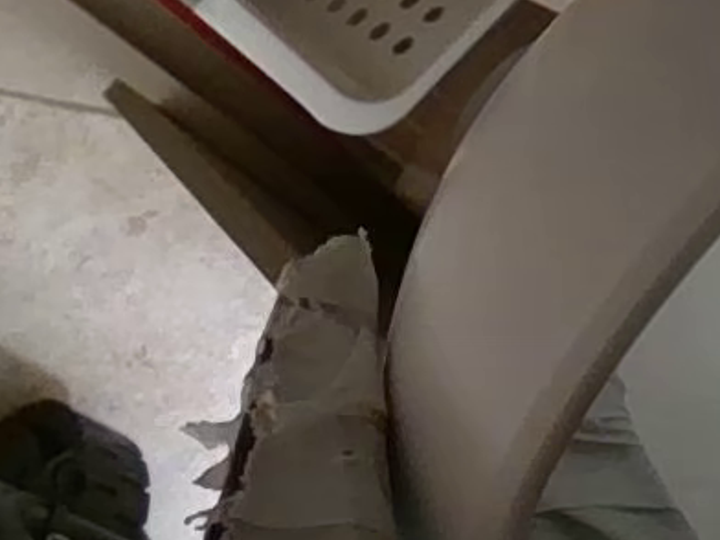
Q1. Checking: how far is the point at x=168, y=469 from my camera right now? Use cm. Write numbers in words.
A1. Eighty centimetres.

Q2. Under 100 centimetres from the camera, the point at x=30, y=186?
A2. Yes.

Q3. What's the additional depth of the point at x=267, y=135 compared with the point at x=226, y=190? Use cm. Write numbers in words.
A3. Eight centimetres.

Q4. Can you tell how far the point at x=8, y=476 is from the camera? Use cm. Write numbers in words.
A4. Sixty-four centimetres.

Q5. How far does the camera sit from the point at x=395, y=21? Use cm. Write numbers in words.
A5. Forty-five centimetres.

Q6. Is the camera more than 40 centimetres away from the point at x=89, y=281?
A6. Yes.

Q7. Straight-line distance, the point at x=8, y=476 to the point at x=267, y=135? Use cm. Write numbers in words.
A7. Twenty-four centimetres.

